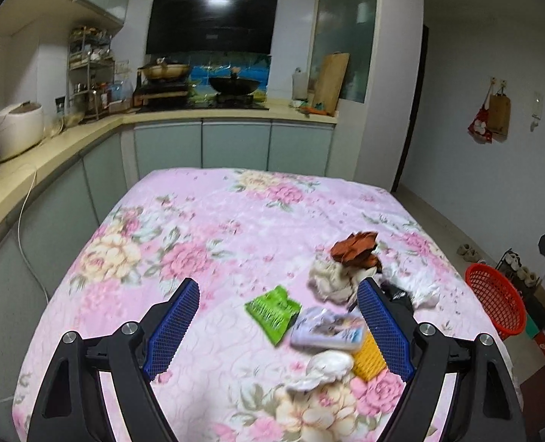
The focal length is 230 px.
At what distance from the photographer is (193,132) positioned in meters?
1.080

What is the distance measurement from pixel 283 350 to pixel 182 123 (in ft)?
3.701

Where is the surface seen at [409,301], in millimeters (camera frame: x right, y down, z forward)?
(158, 94, 227)

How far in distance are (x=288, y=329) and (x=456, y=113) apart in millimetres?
2428

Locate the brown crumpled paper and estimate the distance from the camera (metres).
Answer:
(355, 250), 0.254 metres

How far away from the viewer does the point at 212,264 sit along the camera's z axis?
0.312 metres

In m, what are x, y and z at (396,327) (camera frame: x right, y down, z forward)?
(0.045, 0.039, 0.070)

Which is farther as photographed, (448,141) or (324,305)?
(448,141)

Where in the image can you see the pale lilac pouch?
(328, 329)

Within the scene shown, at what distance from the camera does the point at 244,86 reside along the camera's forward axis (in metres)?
1.208

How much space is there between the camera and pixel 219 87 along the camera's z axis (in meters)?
1.170

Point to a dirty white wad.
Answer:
(328,280)

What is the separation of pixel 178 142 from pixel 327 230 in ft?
3.214

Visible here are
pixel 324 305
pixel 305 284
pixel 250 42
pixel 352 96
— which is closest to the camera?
pixel 324 305

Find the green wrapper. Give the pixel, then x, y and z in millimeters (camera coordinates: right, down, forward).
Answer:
(273, 308), at (1, 92, 232)

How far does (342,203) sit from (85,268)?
50.6 centimetres

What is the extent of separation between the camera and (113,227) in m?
0.339

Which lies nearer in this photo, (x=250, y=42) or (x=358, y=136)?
(x=358, y=136)

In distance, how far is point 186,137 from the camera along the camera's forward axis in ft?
3.551

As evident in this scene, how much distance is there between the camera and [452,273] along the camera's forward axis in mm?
321

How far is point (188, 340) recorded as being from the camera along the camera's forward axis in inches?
8.29
